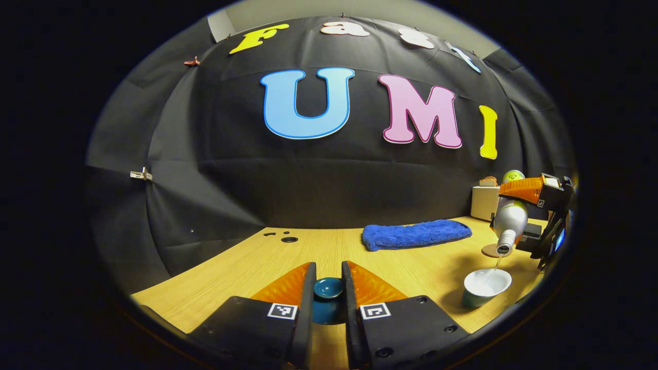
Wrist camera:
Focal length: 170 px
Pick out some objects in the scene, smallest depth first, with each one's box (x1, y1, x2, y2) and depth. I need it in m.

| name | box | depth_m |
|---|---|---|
| teal cup | [314, 278, 343, 300] | 0.109 |
| blue towel | [362, 220, 472, 251] | 0.448 |
| blue letter U | [261, 67, 355, 139] | 0.492 |
| pink letter M | [378, 75, 462, 149] | 0.495 |

